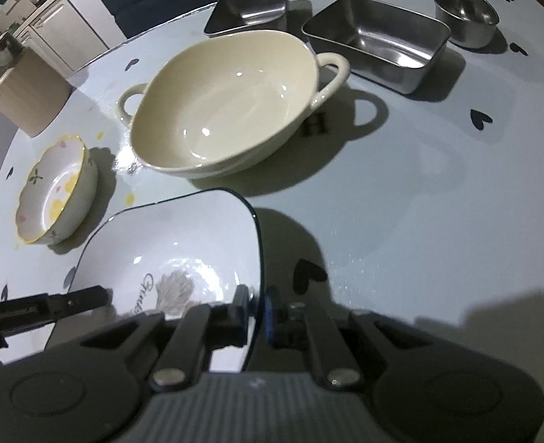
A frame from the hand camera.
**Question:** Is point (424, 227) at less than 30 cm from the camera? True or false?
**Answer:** true

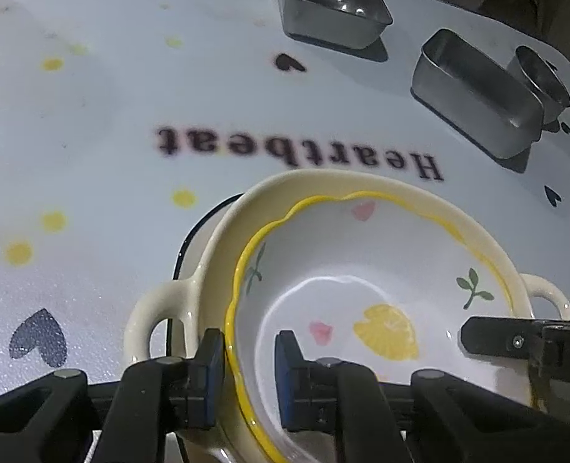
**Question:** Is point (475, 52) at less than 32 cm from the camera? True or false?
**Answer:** false

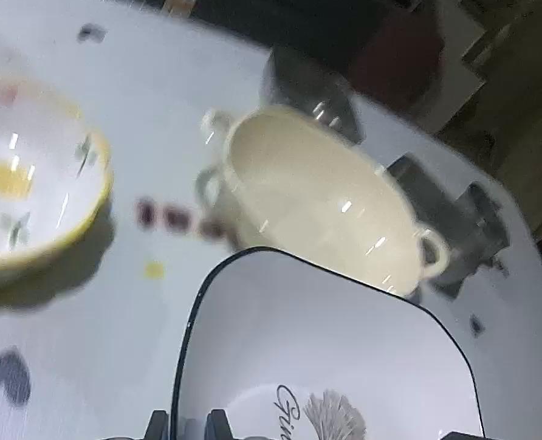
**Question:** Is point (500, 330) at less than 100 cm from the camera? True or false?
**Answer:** true

